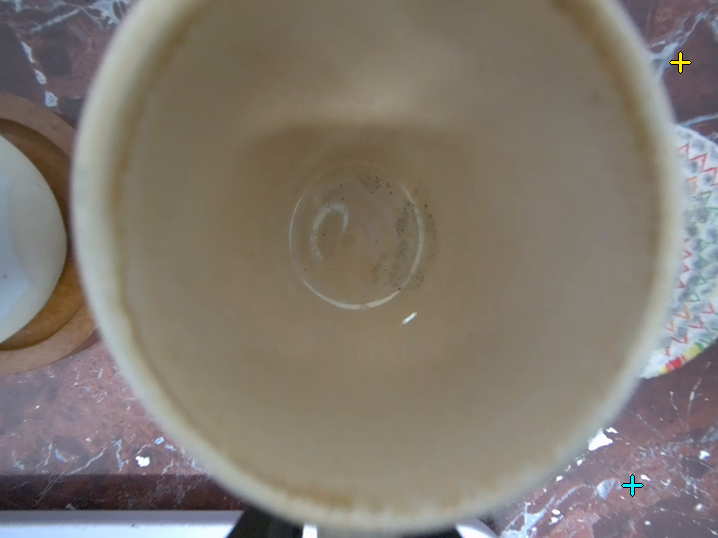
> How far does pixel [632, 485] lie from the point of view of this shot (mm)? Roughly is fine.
154 mm, roughly.
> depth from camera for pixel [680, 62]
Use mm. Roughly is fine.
140 mm, roughly.
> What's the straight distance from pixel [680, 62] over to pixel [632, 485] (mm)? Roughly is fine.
184 mm or so.
